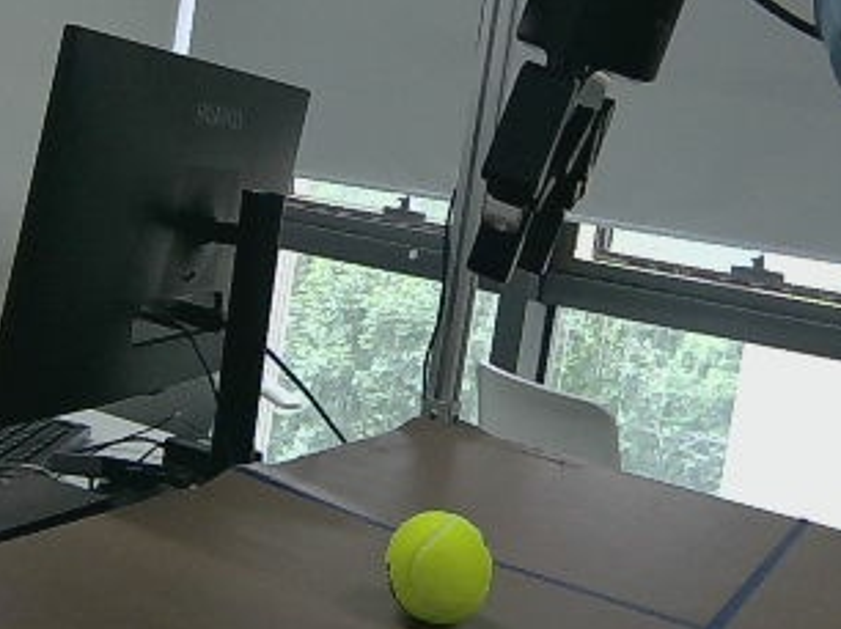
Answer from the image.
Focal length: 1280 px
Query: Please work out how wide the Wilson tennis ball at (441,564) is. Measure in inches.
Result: Around 2.5 in, I'd say.
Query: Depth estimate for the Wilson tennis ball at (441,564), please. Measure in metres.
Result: Roughly 0.782 m.
